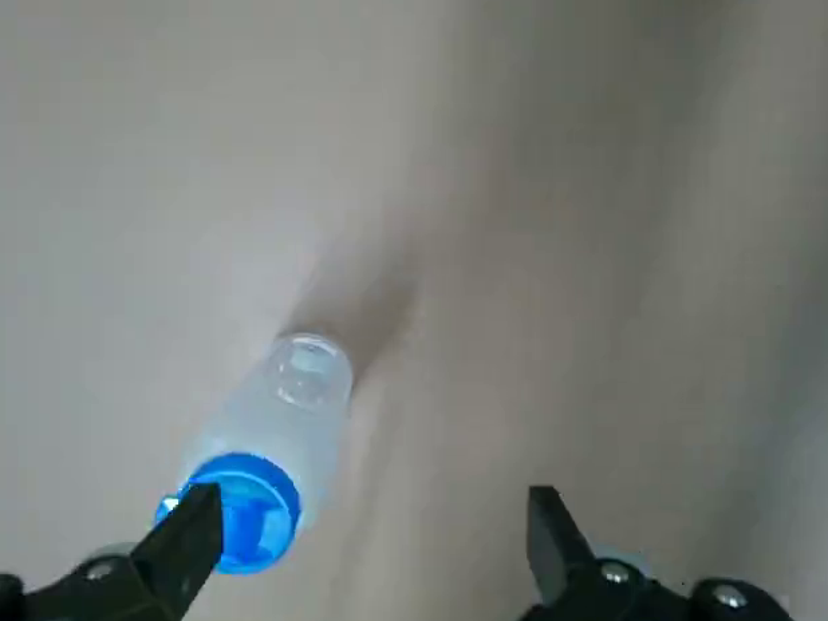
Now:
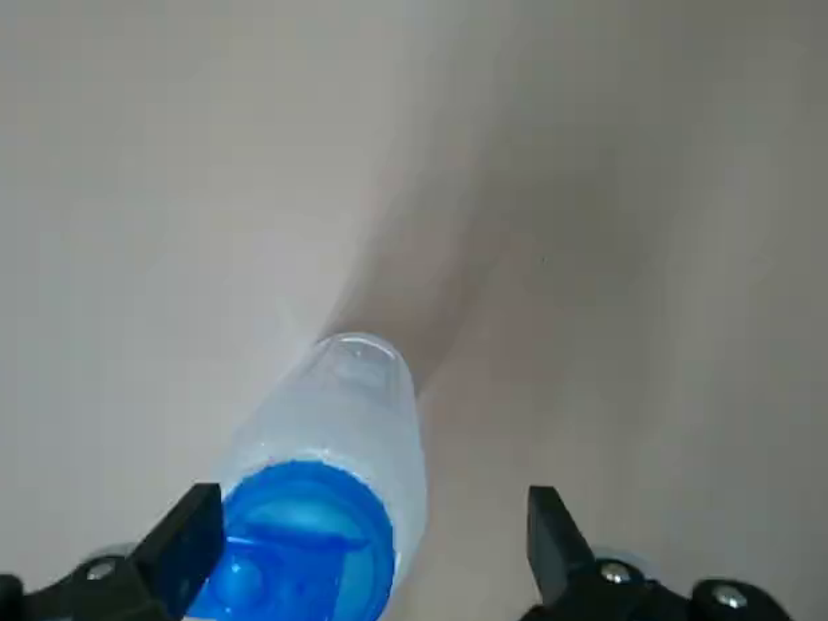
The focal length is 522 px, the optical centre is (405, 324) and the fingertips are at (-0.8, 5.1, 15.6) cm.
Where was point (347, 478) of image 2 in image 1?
[270, 467]
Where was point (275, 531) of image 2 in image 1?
[238, 502]
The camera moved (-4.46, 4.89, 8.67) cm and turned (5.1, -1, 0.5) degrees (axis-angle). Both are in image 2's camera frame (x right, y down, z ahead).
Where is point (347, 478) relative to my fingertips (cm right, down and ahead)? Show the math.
Same point in image 1: (270, 467)
Lens distortion: small
Corrected for the turn = (270, 467) rotated by (-5.1, 1, -0.5) degrees = (277, 519)
Disparity in x = 277 - 347 = -70 px
Pixels from centre = 277 - 405 = -128 px
Depth = (focal length * move right - pixels from centre * move ahead) / disparity = (522 * (-4.46) - (-128) * 8.67) / (-70) = (-2328.12 - (-1109.76)) / (-70) = -1218.36 / (-70) = 17.4 cm
Right of the camera = (x - centre x) * depth / focal length = (347 - 405) * 17.4 / 522 = -1.9 cm
Down from the camera = (y - centre y) * depth / focal length = (478 - 324) * 17.4 / 522 = 5.1 cm
Offset = (right, down, depth) - fingertips = (-1.9, 5.1, 17.4) - (-0.8, 5.1, 15.6) = (-1.1, 0.0, 1.8) cm
Is that point where the fingertips would close? no
